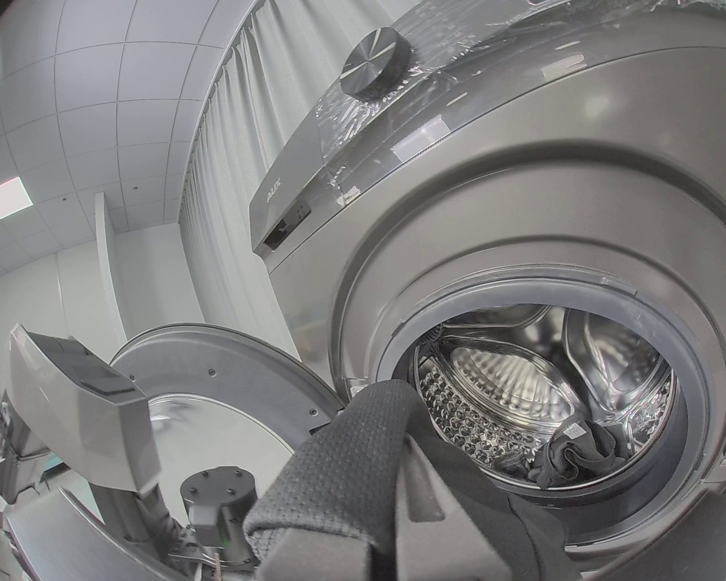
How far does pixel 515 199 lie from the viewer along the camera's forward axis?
12.1 cm

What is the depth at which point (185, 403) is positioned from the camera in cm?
23.9

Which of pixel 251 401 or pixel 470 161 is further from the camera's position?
pixel 251 401

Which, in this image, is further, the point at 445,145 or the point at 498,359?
the point at 498,359

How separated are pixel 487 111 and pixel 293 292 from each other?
0.935 feet

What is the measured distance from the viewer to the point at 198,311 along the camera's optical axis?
3.633 metres

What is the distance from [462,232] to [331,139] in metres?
0.140

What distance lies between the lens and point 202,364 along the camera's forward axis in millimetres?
245

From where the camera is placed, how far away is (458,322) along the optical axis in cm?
48.4

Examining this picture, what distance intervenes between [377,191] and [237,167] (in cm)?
177.1

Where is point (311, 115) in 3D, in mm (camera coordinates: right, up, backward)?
(-56, 184, -214)

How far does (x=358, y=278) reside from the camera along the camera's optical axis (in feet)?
0.760

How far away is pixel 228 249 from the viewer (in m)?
1.889

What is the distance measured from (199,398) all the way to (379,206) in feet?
0.988

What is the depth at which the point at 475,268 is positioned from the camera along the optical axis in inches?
5.98

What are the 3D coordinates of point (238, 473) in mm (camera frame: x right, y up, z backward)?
(-98, -137, -137)

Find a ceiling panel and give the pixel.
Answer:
(6, 197)

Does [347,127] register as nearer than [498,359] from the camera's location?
Yes
